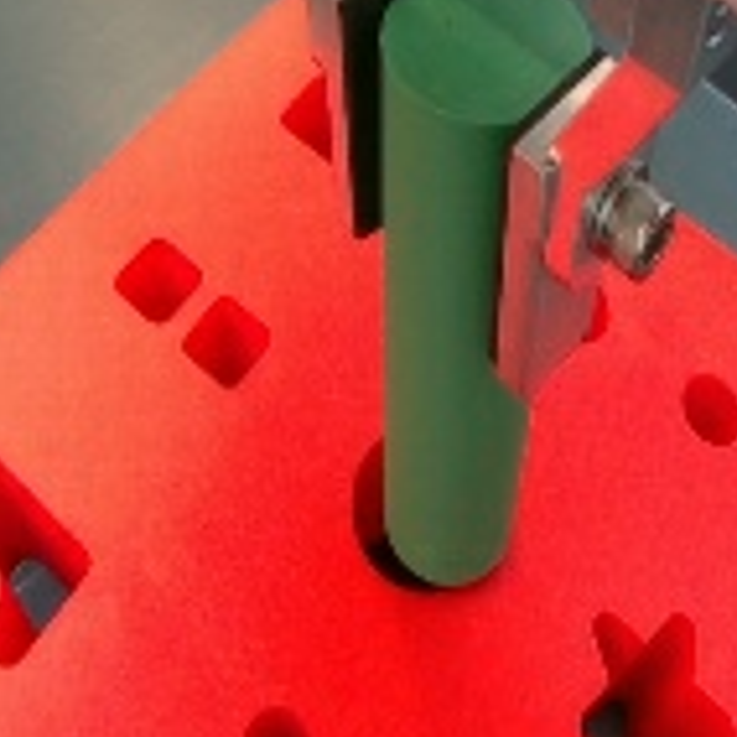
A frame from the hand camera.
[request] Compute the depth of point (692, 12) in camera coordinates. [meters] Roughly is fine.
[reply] 0.09
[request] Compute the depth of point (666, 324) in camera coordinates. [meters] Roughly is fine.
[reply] 0.23
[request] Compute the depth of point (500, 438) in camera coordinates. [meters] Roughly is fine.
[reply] 0.16
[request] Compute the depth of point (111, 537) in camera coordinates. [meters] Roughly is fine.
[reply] 0.19
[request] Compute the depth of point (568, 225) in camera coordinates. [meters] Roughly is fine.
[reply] 0.11
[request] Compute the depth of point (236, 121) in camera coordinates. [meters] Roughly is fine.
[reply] 0.25
